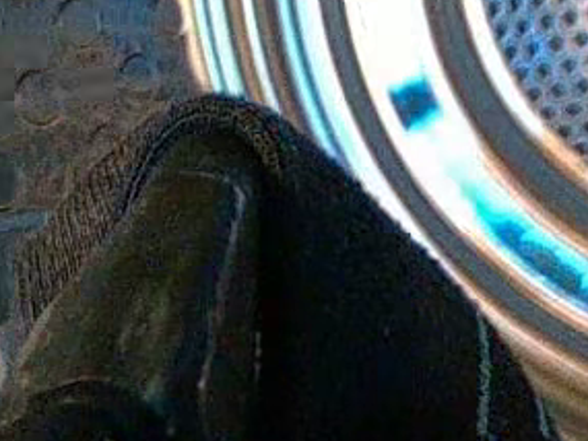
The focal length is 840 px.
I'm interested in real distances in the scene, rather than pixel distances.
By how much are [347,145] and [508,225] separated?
4.02 inches

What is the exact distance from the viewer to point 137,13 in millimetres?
439

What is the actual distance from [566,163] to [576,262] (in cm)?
5.5

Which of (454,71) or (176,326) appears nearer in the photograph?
(176,326)

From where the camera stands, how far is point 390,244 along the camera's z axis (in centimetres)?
9.4

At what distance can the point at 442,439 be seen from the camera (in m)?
0.093

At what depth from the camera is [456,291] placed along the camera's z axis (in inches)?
3.84

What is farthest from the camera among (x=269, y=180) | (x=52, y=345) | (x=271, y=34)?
(x=271, y=34)

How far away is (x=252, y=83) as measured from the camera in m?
0.468

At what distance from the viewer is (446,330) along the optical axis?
94 millimetres

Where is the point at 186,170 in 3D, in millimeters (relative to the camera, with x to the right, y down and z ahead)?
(-11, -5, 83)

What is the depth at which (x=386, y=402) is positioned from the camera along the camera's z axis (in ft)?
0.302

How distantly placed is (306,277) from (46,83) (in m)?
0.327

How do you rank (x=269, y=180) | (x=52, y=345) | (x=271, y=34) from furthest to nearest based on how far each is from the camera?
(x=271, y=34) > (x=269, y=180) > (x=52, y=345)

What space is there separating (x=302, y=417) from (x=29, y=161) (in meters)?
0.310

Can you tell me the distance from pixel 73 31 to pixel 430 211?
217 mm

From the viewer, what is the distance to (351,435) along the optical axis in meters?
0.092

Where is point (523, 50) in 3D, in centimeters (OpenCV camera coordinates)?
(13.0, -9.7, 45.9)

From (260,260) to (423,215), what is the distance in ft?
1.301

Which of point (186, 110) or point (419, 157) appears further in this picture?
point (419, 157)

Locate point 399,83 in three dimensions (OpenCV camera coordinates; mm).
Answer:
(61, -79, 472)

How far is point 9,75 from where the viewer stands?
1.184 feet
